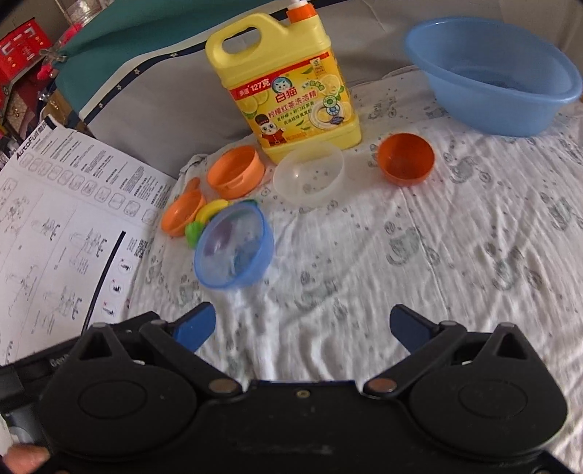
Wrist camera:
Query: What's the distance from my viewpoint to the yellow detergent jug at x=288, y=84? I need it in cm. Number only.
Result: 29.4
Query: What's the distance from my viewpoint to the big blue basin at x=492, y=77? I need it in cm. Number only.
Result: 32.4
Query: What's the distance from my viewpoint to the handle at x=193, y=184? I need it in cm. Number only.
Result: 48.1
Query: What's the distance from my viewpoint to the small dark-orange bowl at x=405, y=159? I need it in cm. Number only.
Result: 29.6
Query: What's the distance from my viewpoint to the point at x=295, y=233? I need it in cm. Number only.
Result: 31.8
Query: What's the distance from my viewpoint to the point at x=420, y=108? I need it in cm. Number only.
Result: 35.1
